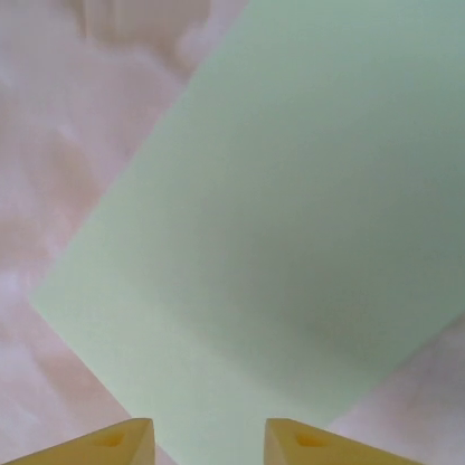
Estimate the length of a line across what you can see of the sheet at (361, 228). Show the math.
Real span: about 9.5 cm
Edges: (215, 50), (443, 327)
Span in pixels = sqrt((443 - 215)^2 + (327 - 50)^2) = 359 px
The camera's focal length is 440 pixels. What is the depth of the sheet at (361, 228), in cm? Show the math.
Depth = focal length * real span / span in pixels = 440 * 9.5 / 359 = 11.6 cm
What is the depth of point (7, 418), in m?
0.158
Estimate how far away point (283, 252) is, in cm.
12.2
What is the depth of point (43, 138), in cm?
13.3
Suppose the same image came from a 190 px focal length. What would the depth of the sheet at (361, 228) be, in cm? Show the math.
Depth = focal length * real span / span in pixels = 190 * 9.5 / 359 = 5.0 cm
